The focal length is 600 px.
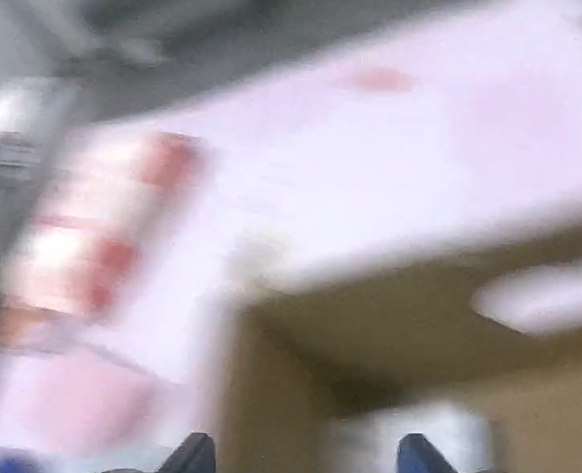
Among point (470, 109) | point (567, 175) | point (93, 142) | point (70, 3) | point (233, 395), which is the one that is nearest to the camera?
point (233, 395)

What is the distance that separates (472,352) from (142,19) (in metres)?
1.87

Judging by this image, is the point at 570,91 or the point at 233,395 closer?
the point at 233,395

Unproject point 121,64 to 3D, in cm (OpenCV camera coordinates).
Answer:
(-60.8, -63.5, 205.3)

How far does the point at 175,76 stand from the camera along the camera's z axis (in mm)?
1907

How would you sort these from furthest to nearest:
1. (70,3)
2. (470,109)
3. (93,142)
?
(70,3) > (93,142) > (470,109)

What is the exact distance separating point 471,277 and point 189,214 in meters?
0.33

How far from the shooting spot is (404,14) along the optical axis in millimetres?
1506

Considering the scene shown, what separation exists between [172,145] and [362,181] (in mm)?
183

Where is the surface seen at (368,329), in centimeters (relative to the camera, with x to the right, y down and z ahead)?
(3.3, 4.0, 25.3)

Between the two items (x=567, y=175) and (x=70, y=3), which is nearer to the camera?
(x=567, y=175)

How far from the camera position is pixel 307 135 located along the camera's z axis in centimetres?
50.3

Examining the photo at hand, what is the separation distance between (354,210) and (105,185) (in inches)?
8.89

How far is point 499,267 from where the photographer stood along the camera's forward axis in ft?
0.73

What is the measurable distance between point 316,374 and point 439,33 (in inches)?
14.20

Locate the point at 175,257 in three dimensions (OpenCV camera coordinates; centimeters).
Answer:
(-9.5, 1.6, 48.6)

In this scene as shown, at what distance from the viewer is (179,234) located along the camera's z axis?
504 millimetres

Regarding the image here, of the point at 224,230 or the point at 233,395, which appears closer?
the point at 233,395

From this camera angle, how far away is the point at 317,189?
0.45m

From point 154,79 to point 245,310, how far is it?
6.198 feet

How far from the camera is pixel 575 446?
249mm

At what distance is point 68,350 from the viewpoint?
0.48 meters

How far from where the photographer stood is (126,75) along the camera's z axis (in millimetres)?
2149
